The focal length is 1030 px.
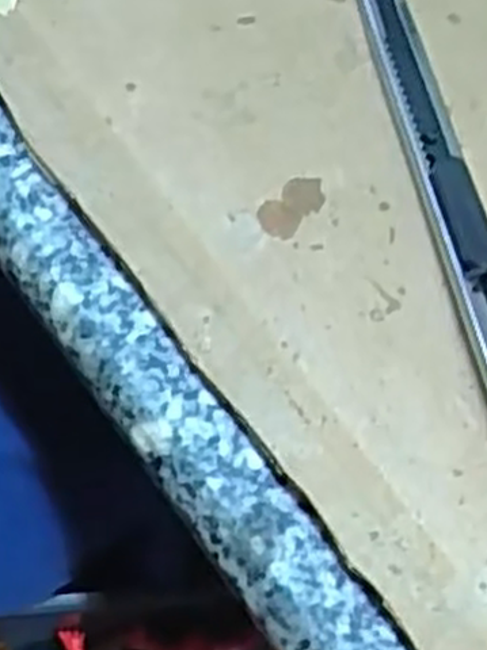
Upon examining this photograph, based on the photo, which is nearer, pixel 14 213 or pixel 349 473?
pixel 349 473

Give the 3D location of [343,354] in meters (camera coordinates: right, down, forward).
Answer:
(0.021, 0.006, 0.221)

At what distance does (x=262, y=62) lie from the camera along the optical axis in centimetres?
24.9

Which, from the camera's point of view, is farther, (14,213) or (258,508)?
(14,213)

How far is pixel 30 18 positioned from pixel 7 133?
31mm

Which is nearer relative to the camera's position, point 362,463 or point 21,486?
point 362,463

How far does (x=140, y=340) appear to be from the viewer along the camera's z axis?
0.737 ft

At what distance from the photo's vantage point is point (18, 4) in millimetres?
253

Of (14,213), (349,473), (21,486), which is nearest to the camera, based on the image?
(349,473)

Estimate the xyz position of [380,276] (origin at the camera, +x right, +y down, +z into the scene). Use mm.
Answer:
(29, -10, 228)

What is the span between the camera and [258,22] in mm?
256

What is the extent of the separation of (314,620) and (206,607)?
0.598 feet

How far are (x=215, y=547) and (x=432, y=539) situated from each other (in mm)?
43

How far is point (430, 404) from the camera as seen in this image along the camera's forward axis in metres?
0.22

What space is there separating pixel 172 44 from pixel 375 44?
48 mm

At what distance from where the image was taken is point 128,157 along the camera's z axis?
0.774 feet

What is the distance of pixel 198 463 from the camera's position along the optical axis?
21.5 centimetres

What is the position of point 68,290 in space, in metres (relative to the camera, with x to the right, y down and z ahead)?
(-0.039, -0.008, 0.227)

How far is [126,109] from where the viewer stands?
0.24 m

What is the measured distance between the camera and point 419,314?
0.745 feet

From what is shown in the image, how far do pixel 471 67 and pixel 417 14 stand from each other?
0.02 meters

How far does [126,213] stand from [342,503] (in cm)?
7.9

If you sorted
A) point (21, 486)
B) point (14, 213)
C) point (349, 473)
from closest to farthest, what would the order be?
1. point (349, 473)
2. point (14, 213)
3. point (21, 486)
